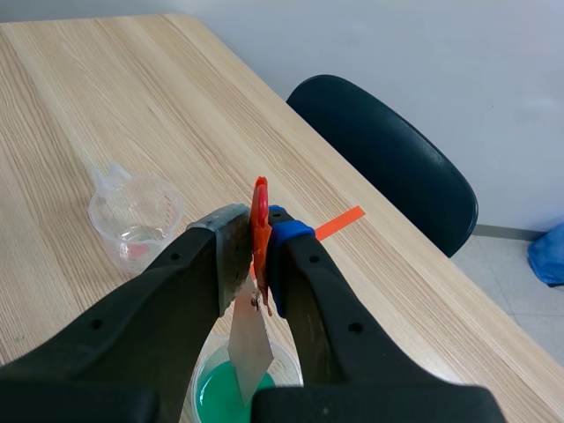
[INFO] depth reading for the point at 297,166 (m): 0.590
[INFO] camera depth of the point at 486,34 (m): 0.901
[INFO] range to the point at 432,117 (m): 1.106
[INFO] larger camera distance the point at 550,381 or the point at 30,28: point at 30,28
